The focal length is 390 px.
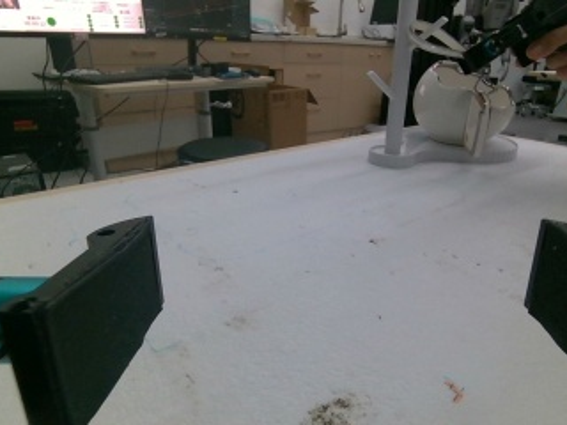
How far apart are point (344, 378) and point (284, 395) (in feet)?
0.092

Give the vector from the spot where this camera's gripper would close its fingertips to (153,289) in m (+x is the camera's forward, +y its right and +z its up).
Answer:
(-0.030, -0.043, -0.009)

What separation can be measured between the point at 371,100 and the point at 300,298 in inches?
127.72

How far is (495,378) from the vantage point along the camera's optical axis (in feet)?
0.550

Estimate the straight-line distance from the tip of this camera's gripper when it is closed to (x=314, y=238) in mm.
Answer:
182

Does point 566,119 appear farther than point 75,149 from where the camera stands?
Yes

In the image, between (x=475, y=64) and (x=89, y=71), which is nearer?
(x=475, y=64)

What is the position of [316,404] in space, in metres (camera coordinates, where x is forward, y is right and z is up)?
(0.157, 0.014, -0.079)

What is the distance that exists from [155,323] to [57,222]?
0.550 feet

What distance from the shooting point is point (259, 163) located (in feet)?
1.557

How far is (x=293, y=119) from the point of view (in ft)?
7.643

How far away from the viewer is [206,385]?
0.548 feet

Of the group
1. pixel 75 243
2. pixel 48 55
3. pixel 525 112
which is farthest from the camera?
pixel 525 112

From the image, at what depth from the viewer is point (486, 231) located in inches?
12.04

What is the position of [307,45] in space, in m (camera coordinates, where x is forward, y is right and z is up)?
(2.657, 0.169, 1.162)

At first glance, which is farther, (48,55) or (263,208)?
(48,55)

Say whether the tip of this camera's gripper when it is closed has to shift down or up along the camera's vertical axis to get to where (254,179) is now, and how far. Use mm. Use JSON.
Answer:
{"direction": "up", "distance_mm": 43}

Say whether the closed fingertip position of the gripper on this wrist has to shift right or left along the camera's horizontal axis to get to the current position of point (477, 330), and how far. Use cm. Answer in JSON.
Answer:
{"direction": "right", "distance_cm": 8.7}

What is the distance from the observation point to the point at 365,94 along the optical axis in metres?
3.160

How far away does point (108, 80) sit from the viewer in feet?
4.449

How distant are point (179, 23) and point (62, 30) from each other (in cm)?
46.9

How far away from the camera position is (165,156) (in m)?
1.998

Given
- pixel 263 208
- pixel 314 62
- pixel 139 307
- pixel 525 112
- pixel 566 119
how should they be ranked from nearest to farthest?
1. pixel 139 307
2. pixel 263 208
3. pixel 314 62
4. pixel 566 119
5. pixel 525 112

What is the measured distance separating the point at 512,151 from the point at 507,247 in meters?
0.283

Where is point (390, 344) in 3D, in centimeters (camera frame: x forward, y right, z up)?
(18.8, 5.3, -6.5)

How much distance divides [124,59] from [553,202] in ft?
7.696

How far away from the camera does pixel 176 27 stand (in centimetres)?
168.9
